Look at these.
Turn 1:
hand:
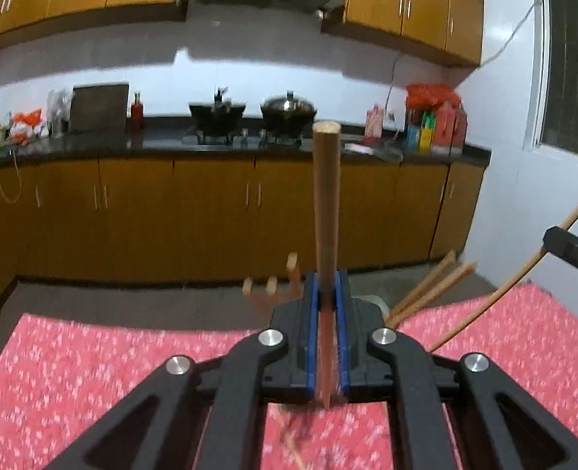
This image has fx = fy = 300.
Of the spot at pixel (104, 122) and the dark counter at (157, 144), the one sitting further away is the spot at pixel (104, 122).
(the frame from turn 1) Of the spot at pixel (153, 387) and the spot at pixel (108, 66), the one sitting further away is the spot at pixel (108, 66).
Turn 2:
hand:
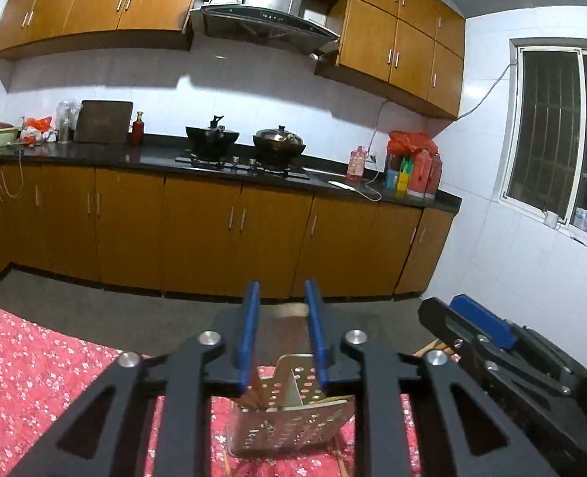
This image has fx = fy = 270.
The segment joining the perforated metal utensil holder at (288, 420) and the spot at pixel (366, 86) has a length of 1.97 metres.
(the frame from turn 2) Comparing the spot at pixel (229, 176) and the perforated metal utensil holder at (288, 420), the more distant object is the spot at pixel (229, 176).
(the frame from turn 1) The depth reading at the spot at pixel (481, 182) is 1.75 metres.
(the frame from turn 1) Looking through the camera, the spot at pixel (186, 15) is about 1.39 metres away.
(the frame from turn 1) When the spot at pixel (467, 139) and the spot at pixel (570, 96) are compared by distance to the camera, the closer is the spot at pixel (570, 96).
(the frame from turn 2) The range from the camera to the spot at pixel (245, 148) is 1.68 metres.
